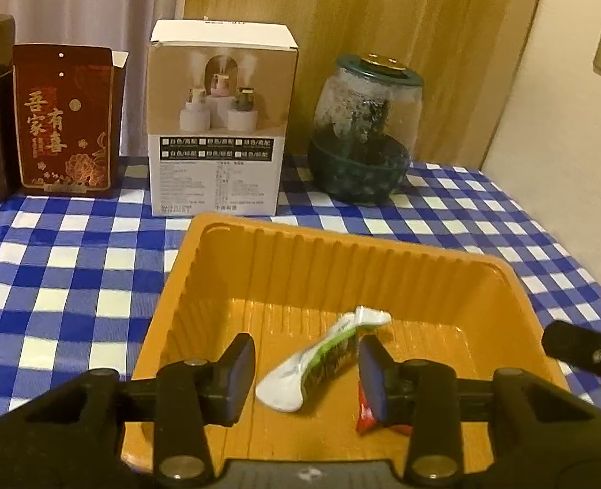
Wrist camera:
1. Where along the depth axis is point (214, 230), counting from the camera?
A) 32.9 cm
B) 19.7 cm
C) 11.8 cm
A
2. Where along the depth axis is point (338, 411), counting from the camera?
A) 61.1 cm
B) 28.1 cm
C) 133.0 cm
B
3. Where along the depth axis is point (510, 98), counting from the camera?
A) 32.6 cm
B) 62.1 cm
B
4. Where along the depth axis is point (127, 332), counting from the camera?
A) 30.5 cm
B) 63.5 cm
A
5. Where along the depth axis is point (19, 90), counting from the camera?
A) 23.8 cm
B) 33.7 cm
B
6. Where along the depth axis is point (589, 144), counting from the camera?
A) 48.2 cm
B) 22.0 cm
A
